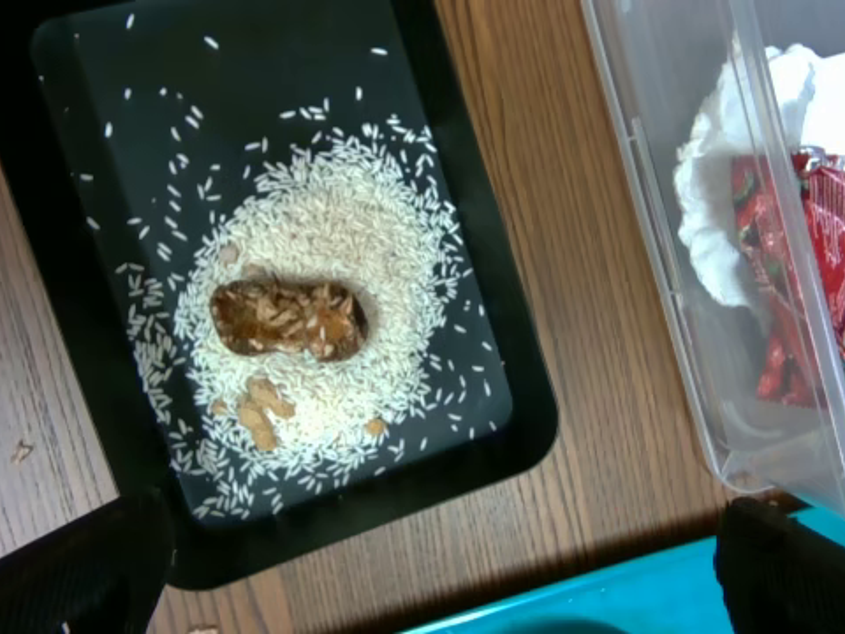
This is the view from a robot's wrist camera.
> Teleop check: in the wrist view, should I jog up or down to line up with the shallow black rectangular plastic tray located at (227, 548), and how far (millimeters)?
down: 142
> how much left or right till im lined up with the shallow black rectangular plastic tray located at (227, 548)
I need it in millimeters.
left: 102
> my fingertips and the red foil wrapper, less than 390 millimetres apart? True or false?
true
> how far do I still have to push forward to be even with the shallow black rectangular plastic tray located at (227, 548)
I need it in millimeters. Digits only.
121
